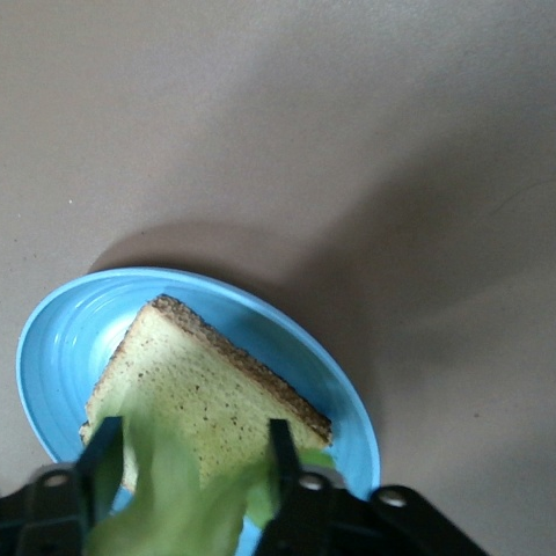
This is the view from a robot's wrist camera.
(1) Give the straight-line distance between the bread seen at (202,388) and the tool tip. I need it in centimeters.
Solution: 5.0
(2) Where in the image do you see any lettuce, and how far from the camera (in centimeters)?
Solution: (167,498), 15.3 cm
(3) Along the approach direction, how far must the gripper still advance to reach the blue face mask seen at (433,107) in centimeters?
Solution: no blue face mask visible
